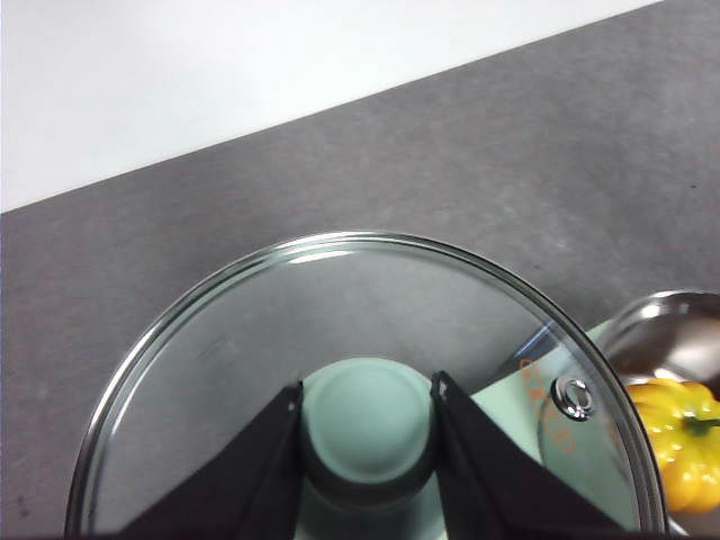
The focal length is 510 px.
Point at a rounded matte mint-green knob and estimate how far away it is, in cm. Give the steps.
Position in the image: (366, 405)
Edge pixels: (367, 358), (367, 505)
Size in pixels = 505 - 358 = 147 px
Actual size ≈ 2.9 cm
Depth = focal length · actual size / size in pixels = 510 · 2.9 / 147 = 10.1 cm
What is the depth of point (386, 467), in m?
0.098
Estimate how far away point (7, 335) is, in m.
0.422
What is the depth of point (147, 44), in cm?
43.6
